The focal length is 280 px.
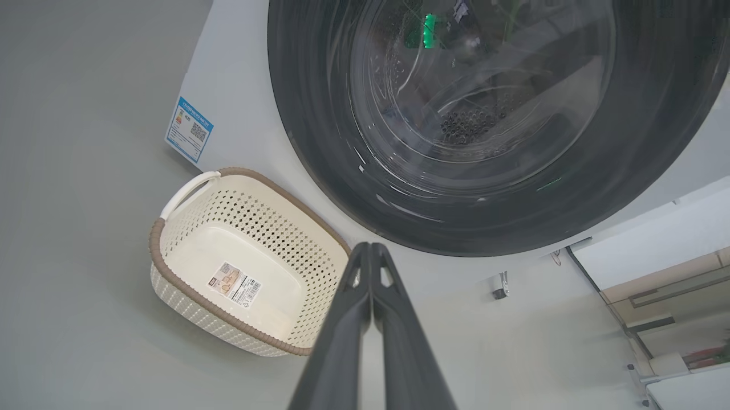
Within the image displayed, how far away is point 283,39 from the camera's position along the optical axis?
0.329 metres

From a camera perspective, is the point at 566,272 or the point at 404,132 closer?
the point at 404,132

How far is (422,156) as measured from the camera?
43.1 centimetres

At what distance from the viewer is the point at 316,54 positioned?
341mm

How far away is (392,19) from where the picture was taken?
342 millimetres

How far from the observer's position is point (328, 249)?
0.531 meters

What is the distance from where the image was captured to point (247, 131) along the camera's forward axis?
0.446 meters

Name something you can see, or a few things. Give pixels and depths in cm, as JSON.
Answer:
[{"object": "door", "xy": [307, 142], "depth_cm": 39.4}, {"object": "basket", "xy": [152, 245], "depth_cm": 30.5}]

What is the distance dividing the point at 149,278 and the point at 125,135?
10.85 inches

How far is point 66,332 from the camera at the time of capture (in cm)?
31.8

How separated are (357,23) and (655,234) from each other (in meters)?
3.569

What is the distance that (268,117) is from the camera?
424mm

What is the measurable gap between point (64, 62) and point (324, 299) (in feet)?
2.080

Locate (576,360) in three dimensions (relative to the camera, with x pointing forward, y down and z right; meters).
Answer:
(1.577, 0.830, 1.224)

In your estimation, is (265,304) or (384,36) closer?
(384,36)

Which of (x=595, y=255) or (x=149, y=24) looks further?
(x=595, y=255)

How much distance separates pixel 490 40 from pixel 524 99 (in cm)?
8.5

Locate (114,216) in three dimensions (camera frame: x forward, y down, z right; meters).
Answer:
(0.415, -0.003, -0.388)
